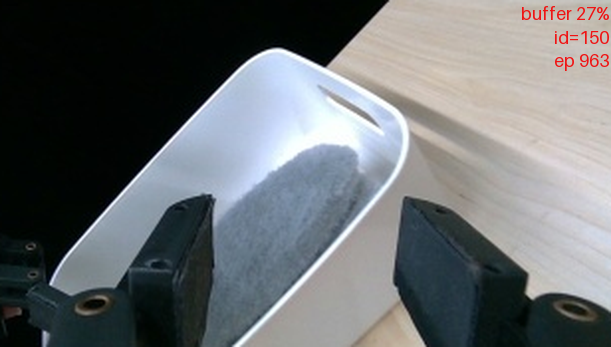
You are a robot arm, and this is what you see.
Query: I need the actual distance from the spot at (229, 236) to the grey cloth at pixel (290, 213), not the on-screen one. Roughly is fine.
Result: 5 cm.
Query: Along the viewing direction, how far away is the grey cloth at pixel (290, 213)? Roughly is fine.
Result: 27 cm.
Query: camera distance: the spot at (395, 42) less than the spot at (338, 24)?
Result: Yes.
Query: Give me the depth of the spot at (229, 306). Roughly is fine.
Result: 26 cm.
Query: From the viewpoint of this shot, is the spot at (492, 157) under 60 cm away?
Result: Yes.
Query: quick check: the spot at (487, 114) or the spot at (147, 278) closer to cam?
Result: The spot at (147, 278).
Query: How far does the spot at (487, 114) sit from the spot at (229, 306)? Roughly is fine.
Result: 22 cm.
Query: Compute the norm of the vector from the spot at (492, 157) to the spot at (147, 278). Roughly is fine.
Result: 27 cm.
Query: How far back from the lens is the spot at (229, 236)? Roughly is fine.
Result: 29 cm.
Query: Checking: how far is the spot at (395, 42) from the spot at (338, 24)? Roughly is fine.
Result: 74 cm.
